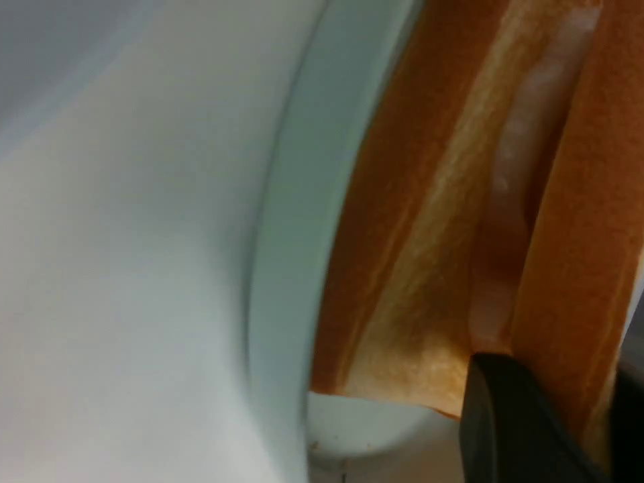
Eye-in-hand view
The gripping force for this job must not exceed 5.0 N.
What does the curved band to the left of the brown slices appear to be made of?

Smooth plastic or ceramic.

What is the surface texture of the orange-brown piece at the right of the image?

The surface has a fine, slightly grainy texture.

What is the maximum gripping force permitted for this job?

The maximum permitted gripping force is 5.0 N.

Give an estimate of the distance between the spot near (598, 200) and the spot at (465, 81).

1.2 inches

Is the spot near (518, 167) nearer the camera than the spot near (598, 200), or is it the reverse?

the spot near (598, 200)

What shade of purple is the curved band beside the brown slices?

It is pale green, not purple.

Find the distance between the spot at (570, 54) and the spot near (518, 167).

1.0 inches

